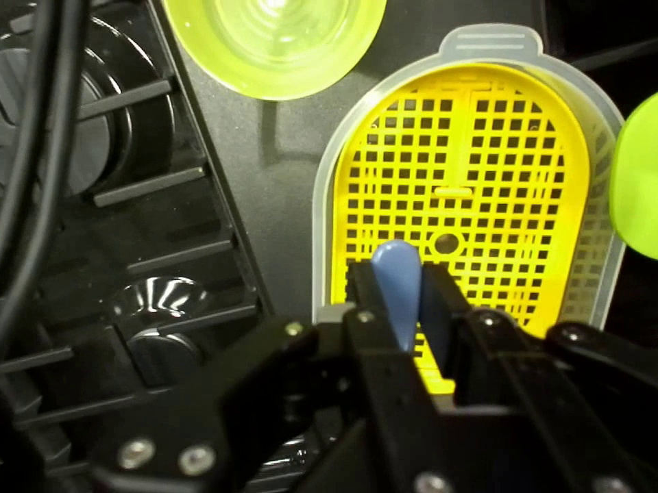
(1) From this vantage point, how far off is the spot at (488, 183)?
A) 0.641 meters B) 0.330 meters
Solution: B)
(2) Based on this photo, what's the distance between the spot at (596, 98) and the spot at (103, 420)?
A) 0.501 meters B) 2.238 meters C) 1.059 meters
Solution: A)
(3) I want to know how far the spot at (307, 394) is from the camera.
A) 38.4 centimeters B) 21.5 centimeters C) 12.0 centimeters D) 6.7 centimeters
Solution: C)
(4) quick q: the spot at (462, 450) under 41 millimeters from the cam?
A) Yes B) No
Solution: B)
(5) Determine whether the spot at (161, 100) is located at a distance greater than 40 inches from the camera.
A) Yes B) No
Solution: B)
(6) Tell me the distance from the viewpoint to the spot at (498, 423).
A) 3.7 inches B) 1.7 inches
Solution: A)
